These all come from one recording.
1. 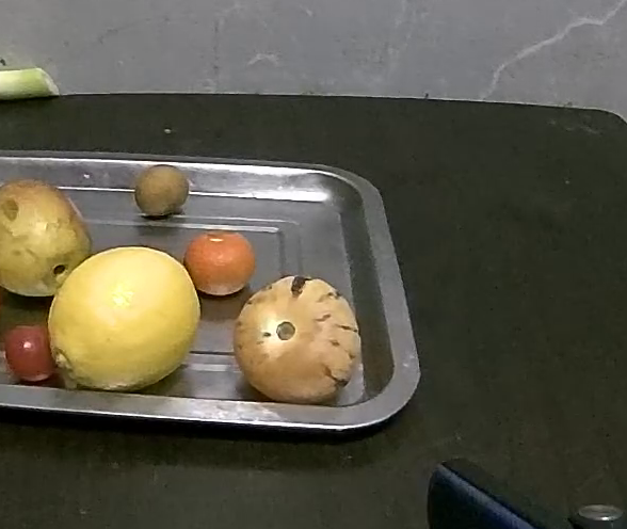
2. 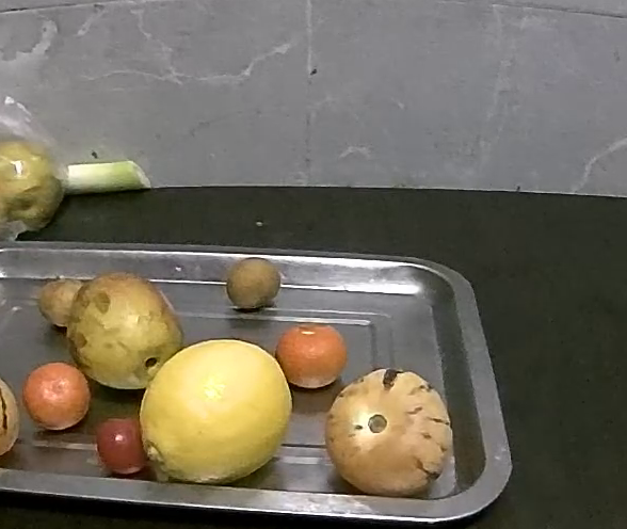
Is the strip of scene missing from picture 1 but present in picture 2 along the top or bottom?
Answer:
top
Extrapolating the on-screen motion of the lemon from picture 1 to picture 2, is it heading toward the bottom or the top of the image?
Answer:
the bottom
